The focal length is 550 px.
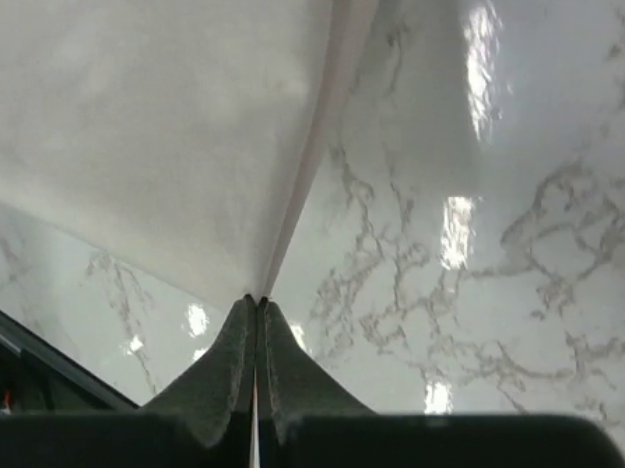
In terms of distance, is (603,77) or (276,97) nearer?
(603,77)

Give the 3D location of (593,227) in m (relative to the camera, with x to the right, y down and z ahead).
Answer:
(0.080, -0.002, 0.163)

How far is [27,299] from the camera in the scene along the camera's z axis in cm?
43.7

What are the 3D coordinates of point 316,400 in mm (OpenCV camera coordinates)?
(1, 25, 81)

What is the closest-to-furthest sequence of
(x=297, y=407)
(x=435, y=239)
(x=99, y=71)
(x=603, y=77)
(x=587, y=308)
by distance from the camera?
(x=297, y=407) < (x=603, y=77) < (x=587, y=308) < (x=435, y=239) < (x=99, y=71)

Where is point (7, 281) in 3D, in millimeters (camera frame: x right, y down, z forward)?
(-265, 41, 452)

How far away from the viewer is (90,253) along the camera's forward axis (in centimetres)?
34.6

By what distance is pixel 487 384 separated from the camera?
20.2 cm

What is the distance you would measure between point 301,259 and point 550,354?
10.1cm

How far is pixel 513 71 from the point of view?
0.16m

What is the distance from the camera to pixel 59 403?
1.519ft

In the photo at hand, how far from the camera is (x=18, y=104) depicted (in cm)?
24.6

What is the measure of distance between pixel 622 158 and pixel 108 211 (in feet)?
0.57

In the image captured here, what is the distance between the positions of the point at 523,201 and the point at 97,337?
1.029ft

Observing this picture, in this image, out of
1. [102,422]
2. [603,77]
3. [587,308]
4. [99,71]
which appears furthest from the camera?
[99,71]

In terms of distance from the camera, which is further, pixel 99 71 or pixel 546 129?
pixel 99 71

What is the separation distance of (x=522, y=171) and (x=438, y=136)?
0.03 metres

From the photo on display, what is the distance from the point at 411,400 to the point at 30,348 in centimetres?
38.0

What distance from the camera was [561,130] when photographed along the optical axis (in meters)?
0.16

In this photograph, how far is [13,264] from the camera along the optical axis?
16.95 inches

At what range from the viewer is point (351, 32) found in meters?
0.16

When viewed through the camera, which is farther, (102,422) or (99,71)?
(99,71)

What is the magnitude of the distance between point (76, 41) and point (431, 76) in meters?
0.15
